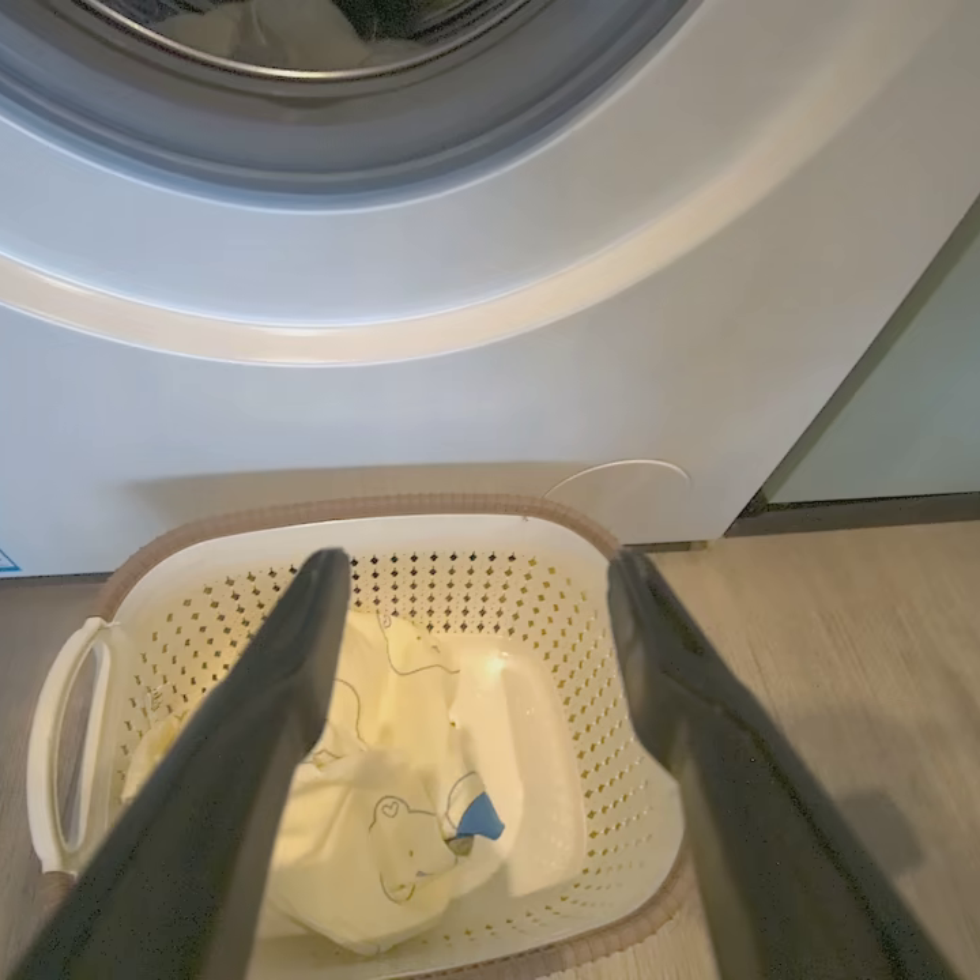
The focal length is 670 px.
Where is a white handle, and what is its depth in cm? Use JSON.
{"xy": [40, 811], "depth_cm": 26.3}
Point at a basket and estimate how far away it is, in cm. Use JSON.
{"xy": [481, 566], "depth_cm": 41.6}
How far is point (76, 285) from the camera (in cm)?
28.8
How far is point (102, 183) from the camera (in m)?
0.257
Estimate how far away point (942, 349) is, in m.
0.369
